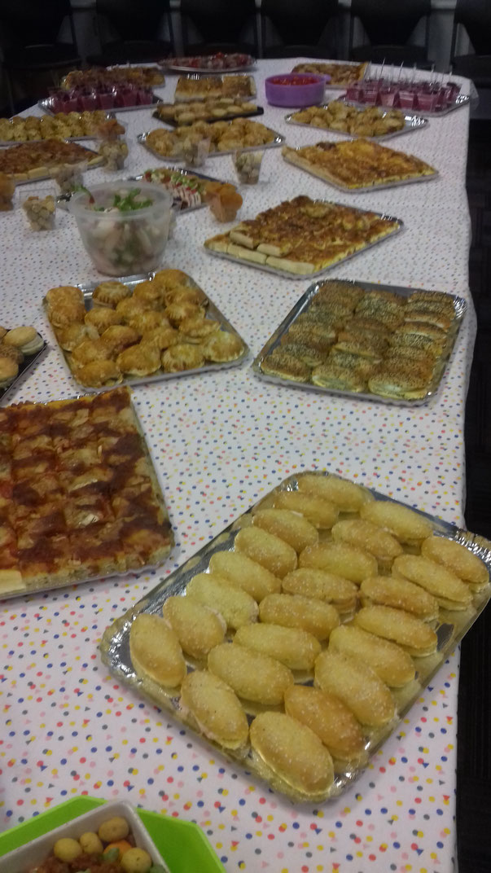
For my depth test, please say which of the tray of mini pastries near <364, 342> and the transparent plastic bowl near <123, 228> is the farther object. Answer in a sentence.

Ranking the tray of mini pastries near <364, 342> and the transparent plastic bowl near <123, 228> by depth, the farther comes out as the transparent plastic bowl.

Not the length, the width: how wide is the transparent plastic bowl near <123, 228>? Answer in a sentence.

The breadth of the transparent plastic bowl near <123, 228> is about 0.18 m.

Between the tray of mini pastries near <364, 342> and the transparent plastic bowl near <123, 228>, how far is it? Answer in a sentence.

Measured point to point, the transparent plastic bowl near <123, 228> and the tray of mini pastries near <364, 342> are 0.48 m apart.

